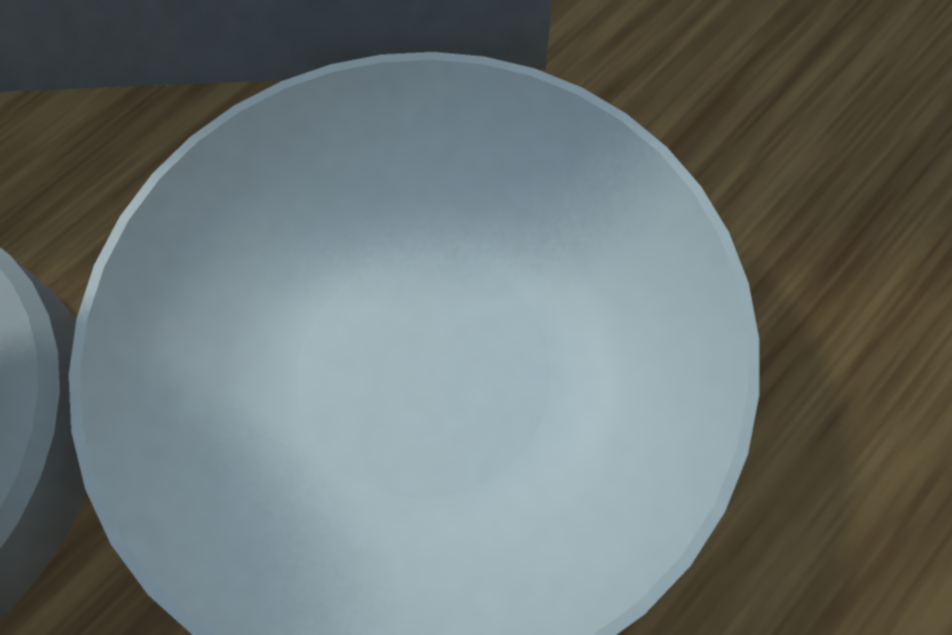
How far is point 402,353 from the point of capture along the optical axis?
265 mm

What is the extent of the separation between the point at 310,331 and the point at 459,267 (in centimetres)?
5.2

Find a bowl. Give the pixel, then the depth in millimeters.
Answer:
[415, 360], 264 millimeters

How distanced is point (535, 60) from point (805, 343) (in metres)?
0.137

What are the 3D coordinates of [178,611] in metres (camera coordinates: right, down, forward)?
(-0.072, 0.071, 0.202)

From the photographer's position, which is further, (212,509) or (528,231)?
(528,231)

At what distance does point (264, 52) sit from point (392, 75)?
0.195 feet

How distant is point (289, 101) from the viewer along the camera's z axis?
26.2 cm

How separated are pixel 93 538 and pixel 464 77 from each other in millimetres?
179

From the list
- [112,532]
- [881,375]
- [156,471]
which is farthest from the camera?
[881,375]

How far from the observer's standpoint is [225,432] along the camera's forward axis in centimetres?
25.0

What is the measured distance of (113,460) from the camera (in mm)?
222

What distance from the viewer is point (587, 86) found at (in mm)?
307

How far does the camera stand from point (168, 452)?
236 mm

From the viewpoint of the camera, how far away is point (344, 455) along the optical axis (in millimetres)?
253

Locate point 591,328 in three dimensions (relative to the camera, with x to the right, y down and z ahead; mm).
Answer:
(36, 4, 265)

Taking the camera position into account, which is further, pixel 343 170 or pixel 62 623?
pixel 343 170

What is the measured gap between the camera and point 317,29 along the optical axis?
0.286m
